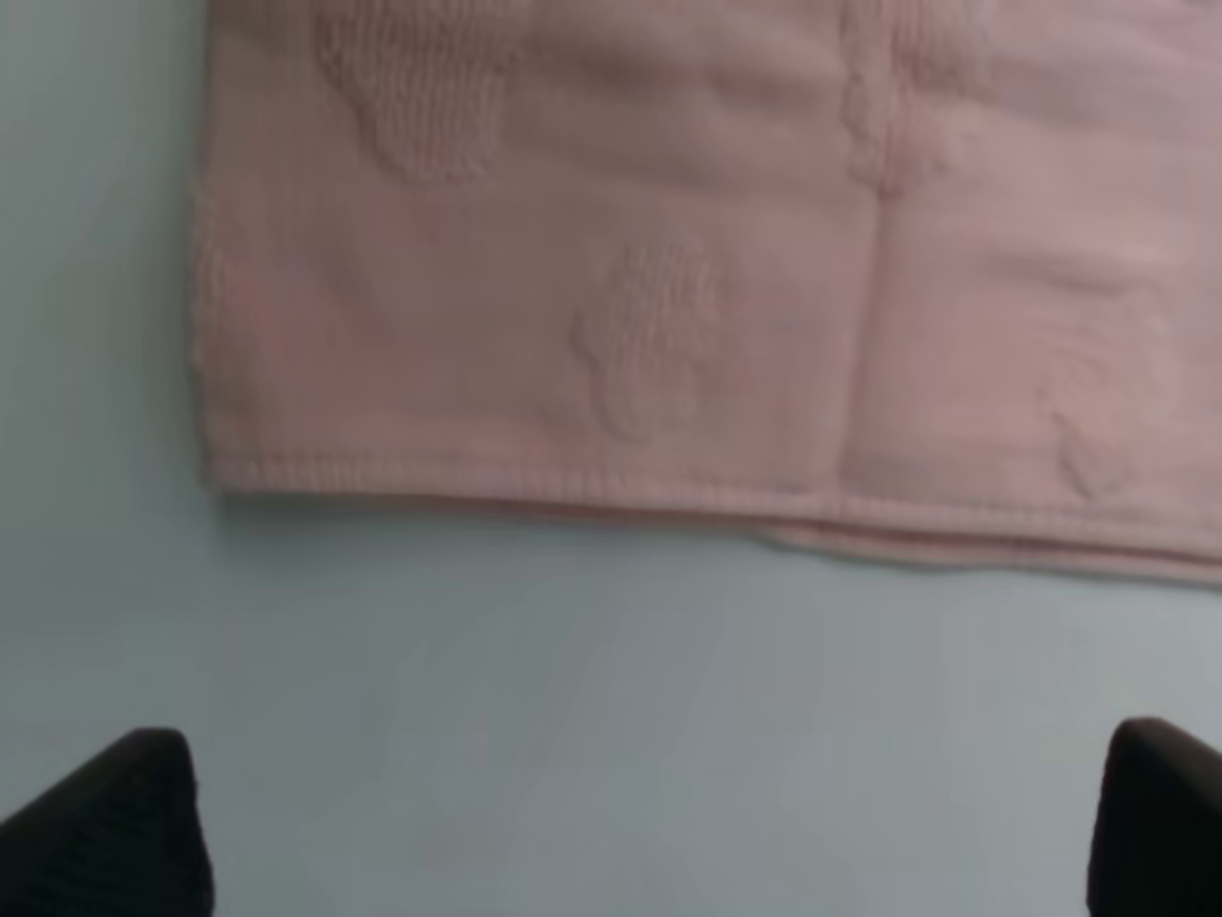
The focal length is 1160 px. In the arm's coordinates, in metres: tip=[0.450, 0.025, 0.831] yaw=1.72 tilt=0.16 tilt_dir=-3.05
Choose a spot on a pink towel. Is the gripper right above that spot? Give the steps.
Pink towel: at (842, 276)
Where the gripper would land: (604, 499)
Offset right in the image ≈ 0.044 m
Offset up in the image ≈ 0.041 m
Image right, in the arm's axes = (cos(yaw), sin(yaw)) = (cos(1.72), sin(1.72)) = (-0.149, 0.989)
Image up, in the arm's axes = (-sin(yaw), cos(yaw)) = (-0.989, -0.149)
Move = offset right × image right + offset up × image up = 0.044 × (-0.149, 0.989) + 0.041 × (-0.989, -0.149) = (-0.047, 0.037) m
Target = tip + move = (0.450, 0.025) + (-0.047, 0.037) = (0.403, 0.062) m
Length of the move = √((-0.047)² + 0.037²) = 0.060 m
Lined up (within 0.02 m)? 0.060 ≥ 0.02, so no
